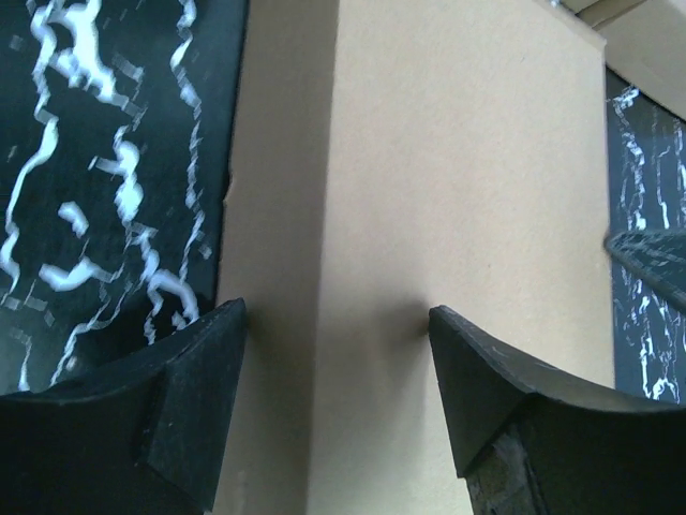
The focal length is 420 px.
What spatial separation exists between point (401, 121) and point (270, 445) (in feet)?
0.405

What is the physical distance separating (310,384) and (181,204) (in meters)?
0.092

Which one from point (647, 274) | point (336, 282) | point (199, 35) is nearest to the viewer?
point (336, 282)

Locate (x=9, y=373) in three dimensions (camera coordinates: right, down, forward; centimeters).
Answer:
(-11.0, 3.7, 13.6)

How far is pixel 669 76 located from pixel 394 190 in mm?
400

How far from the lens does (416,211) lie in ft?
0.520

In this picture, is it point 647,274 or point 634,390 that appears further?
point 634,390

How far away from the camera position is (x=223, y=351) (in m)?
0.122

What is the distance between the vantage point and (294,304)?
13.9cm

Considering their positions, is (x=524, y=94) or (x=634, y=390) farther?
(x=634, y=390)

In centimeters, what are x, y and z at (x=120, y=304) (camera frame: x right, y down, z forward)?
(-8.3, 1.6, 15.5)

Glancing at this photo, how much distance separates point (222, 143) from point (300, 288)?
8.3 centimetres

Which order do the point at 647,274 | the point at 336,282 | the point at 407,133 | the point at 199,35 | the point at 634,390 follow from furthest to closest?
the point at 634,390
the point at 647,274
the point at 199,35
the point at 407,133
the point at 336,282

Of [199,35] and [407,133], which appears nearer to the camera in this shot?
[407,133]

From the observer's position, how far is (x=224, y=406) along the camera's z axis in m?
0.125

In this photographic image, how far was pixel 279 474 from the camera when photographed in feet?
0.429

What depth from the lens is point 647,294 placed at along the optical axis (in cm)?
38.0

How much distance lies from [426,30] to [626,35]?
0.285 meters

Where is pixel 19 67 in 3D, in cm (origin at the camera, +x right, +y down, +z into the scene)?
(-11.4, -6.8, 14.5)

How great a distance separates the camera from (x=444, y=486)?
0.148 m

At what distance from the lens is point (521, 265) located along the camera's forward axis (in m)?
0.188

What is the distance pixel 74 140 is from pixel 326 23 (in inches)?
3.96

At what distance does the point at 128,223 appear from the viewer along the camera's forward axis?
0.158 m
